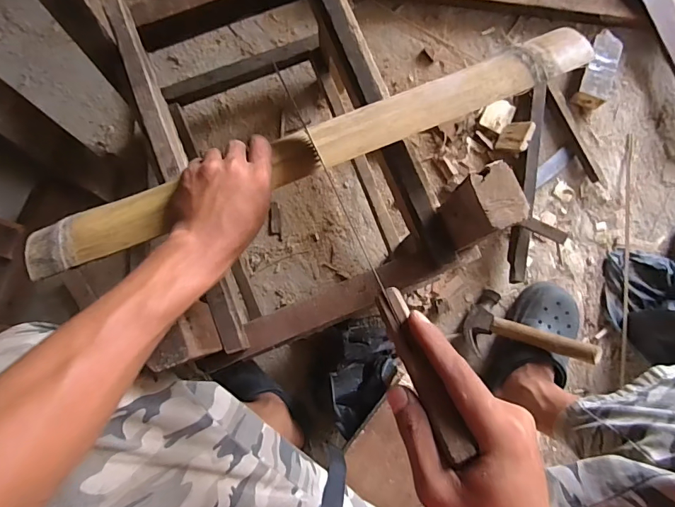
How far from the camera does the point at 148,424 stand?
0.374 metres

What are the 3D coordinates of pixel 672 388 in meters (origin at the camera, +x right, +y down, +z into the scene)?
(0.410, 0.165, 0.510)

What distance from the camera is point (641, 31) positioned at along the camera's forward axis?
2.790ft

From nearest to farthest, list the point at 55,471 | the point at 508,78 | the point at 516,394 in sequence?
1. the point at 55,471
2. the point at 508,78
3. the point at 516,394

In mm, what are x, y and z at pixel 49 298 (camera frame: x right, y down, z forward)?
(-517, 81, 747)

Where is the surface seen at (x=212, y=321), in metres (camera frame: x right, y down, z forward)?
(-0.138, 0.075, 0.461)

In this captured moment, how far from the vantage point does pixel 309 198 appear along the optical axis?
0.818 metres

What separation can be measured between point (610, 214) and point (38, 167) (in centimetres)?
103.0

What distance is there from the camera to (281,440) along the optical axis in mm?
469

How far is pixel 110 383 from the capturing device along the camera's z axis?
0.277 meters

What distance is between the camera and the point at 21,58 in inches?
34.09

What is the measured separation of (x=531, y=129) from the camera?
2.537 feet

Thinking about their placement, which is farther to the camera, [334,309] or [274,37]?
[274,37]

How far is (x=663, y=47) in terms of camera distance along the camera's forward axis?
2.691ft

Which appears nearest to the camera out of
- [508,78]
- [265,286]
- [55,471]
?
[55,471]

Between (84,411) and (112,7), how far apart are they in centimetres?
49.8

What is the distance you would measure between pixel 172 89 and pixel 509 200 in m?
0.608

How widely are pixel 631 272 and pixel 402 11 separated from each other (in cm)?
70.5

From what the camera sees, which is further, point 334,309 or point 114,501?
point 334,309

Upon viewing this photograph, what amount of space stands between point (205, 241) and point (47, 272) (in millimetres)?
161

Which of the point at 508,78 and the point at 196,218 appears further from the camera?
the point at 508,78

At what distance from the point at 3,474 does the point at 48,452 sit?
0.023 metres

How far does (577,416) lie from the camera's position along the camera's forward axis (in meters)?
0.553
